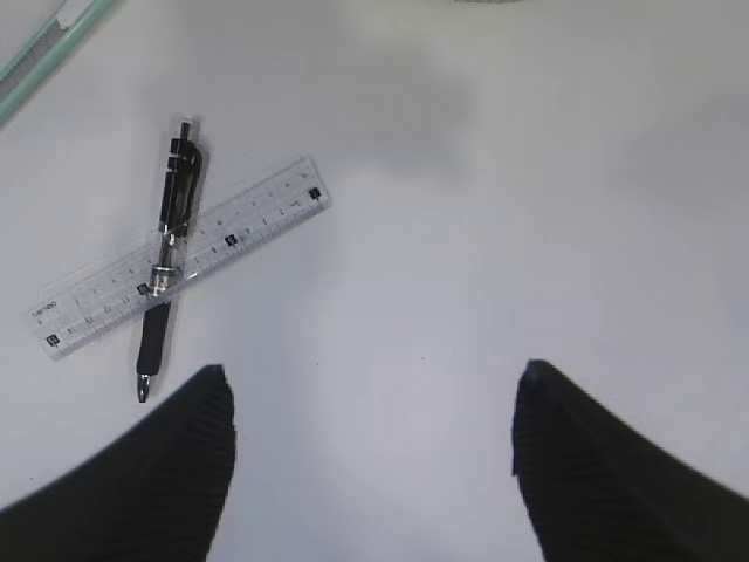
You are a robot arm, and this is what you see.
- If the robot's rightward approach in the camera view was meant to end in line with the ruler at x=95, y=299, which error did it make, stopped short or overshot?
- overshot
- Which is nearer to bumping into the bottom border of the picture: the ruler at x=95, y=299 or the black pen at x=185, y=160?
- the ruler
